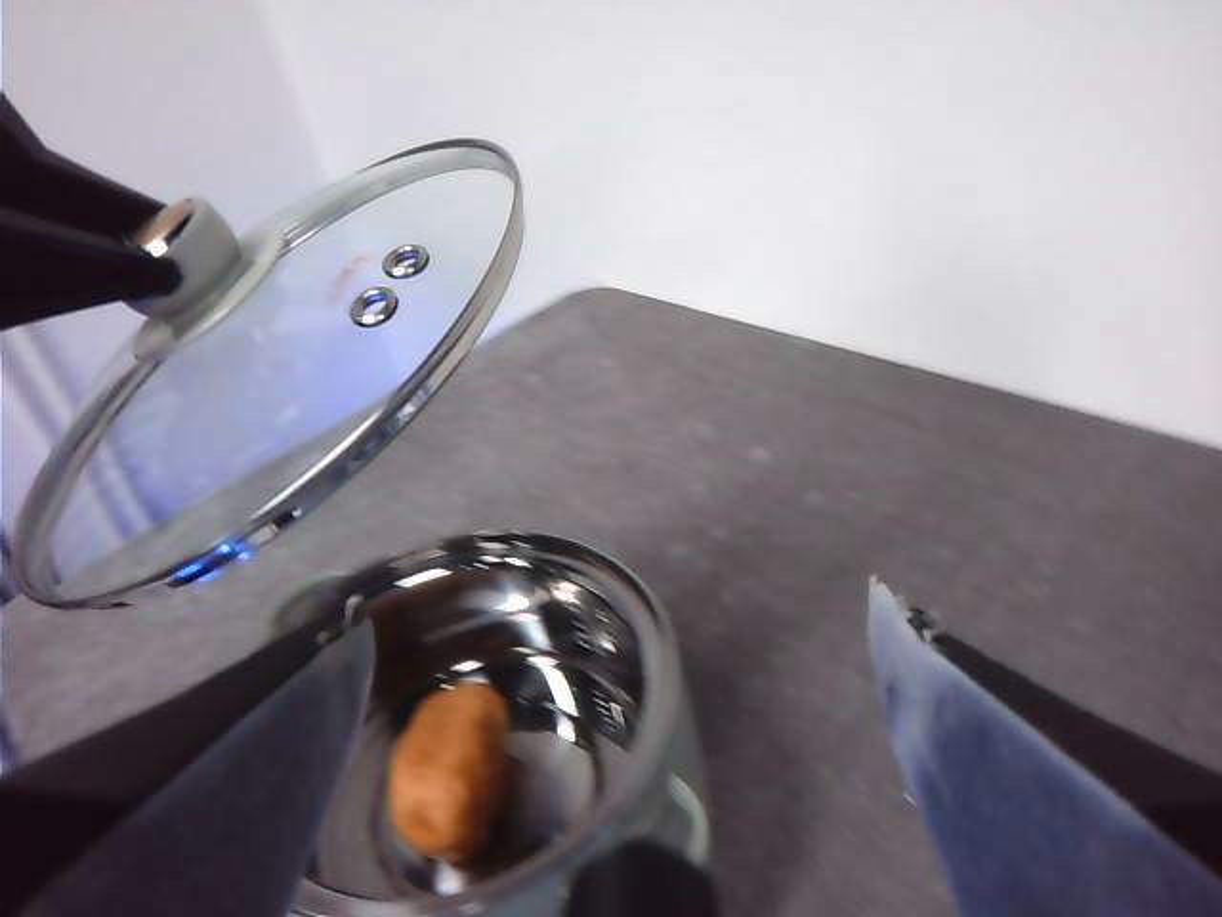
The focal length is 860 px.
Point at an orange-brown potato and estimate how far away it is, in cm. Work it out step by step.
Pixel: (449, 767)
Endpoints: (390, 752), (500, 796)
Size in the image = √((500 − 390)² + (796 − 752)²) = 118 px
Actual size ≈ 6.2 cm
Depth = focal length × actual size ÷ size in the image = 860 × 6.2 ÷ 118 = 45.2 cm
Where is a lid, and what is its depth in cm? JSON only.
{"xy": [289, 365], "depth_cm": 28.1}
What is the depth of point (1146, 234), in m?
0.66
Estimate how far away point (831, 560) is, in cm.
65.6
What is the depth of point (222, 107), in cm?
131.6
